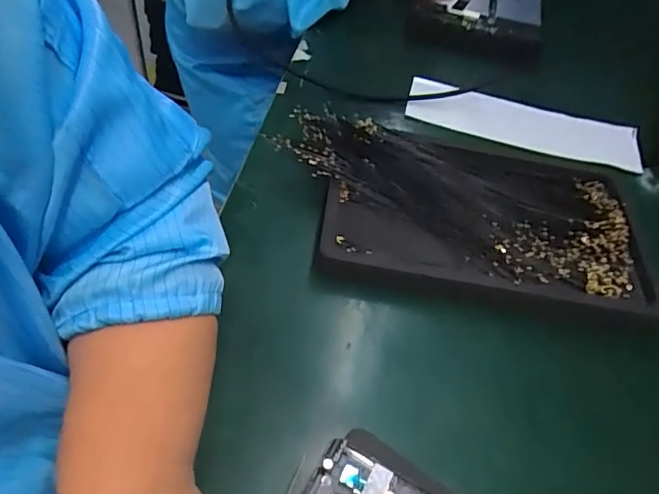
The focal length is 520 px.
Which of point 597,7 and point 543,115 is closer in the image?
point 543,115

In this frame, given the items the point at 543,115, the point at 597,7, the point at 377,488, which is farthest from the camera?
the point at 597,7

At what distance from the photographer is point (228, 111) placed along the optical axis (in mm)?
835

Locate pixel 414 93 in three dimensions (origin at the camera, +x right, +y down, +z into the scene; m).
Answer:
(0.086, -0.157, 0.539)

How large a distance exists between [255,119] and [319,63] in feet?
0.79

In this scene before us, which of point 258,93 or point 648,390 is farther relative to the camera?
point 258,93

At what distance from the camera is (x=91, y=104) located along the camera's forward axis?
0.673 feet

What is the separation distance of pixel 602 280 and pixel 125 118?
338 millimetres

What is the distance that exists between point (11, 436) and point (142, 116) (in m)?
0.15

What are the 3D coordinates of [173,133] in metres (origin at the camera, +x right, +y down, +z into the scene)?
(-0.073, -0.053, 0.239)

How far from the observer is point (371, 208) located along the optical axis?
0.40 m

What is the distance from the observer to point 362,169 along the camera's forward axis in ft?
1.37

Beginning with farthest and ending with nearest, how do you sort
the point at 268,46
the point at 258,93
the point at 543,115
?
the point at 258,93, the point at 268,46, the point at 543,115

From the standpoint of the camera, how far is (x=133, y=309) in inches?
9.02

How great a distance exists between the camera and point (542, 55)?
625mm

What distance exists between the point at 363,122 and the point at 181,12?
0.48m

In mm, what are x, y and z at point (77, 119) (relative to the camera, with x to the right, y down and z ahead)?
(-100, -51, 203)

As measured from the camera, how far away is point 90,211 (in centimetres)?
22.6

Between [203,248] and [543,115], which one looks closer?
[203,248]

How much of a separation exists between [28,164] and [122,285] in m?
0.06

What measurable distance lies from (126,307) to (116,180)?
56 millimetres

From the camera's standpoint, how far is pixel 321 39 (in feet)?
1.96

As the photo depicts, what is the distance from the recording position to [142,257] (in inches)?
9.17
